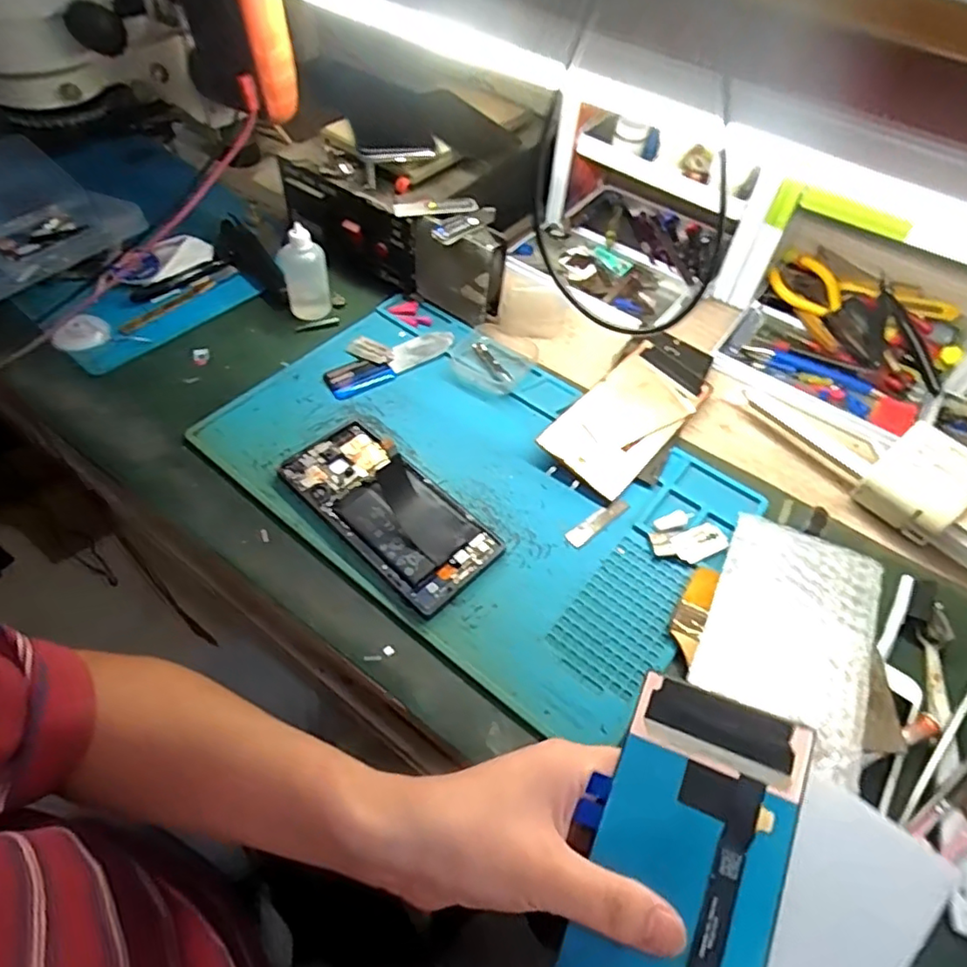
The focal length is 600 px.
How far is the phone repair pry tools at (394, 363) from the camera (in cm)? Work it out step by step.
Opposite edges: (328, 389), (451, 332)
Actual size ≈ 11.7 cm
Size in the image = √((451 - 328)² + (389 - 332)²) = 136 px
Depth = focal length × actual size / size in the image = 600 × 11.7 / 136 = 51.6 cm
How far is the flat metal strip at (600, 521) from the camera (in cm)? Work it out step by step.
Opposite edges: (568, 544), (626, 503)
Actual size ≈ 5.2 cm
Size in the image = √((626 - 568)² + (544 - 503)²) = 71 px
Depth = focal length × actual size / size in the image = 600 × 5.2 / 71 = 43.9 cm
